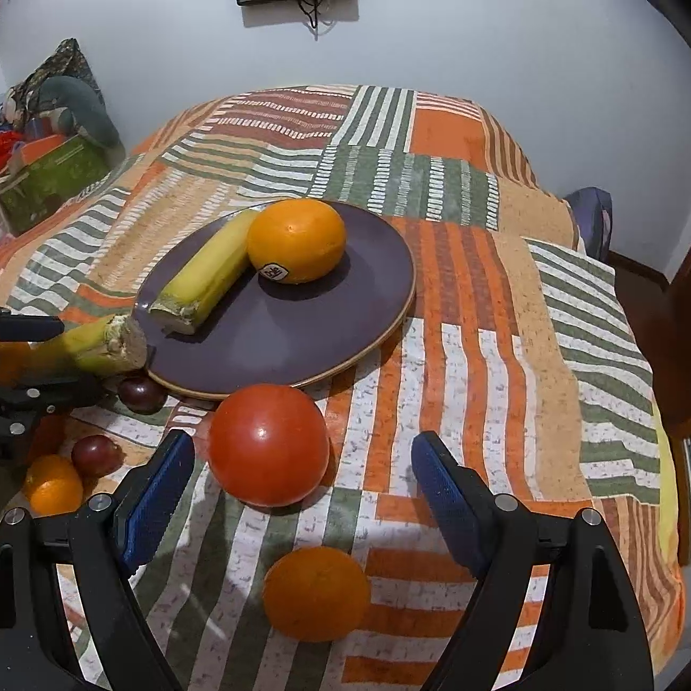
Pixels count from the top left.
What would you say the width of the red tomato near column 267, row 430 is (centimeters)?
4.2 centimetres
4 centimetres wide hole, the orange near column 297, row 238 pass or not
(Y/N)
N
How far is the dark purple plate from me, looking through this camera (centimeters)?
18.8 centimetres
